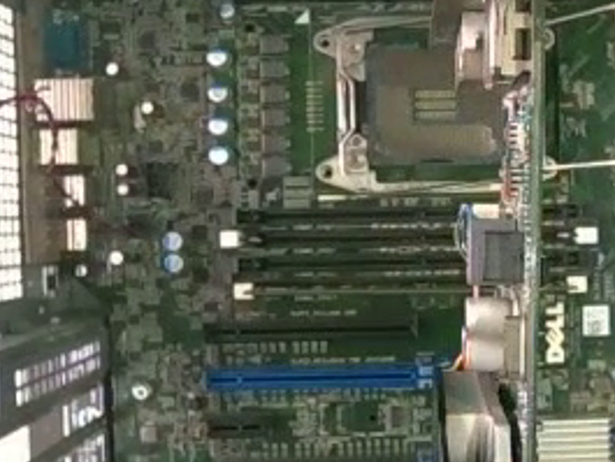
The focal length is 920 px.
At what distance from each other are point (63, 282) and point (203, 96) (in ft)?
0.318

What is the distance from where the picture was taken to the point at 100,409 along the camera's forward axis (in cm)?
39.7

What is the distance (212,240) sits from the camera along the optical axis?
40.3cm

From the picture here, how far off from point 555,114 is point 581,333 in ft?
0.312

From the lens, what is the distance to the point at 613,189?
382 mm

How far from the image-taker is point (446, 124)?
1.275 ft

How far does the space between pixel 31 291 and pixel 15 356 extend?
2.63 inches

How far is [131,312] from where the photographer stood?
0.408 meters

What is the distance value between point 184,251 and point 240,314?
0.118 ft

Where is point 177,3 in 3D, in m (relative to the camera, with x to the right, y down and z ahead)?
(-0.054, -0.097, 0.403)

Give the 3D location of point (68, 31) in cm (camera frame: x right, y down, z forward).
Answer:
(-9.9, -8.4, 40.3)

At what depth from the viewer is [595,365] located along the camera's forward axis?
0.384 meters

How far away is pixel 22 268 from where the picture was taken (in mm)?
374

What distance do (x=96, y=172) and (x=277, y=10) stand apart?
0.103 meters

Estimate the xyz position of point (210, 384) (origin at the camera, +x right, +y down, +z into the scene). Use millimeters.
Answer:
(-40, 65, 398)

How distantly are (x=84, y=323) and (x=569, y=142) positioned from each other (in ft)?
0.708

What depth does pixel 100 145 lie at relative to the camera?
406 mm

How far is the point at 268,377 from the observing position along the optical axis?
1.307ft
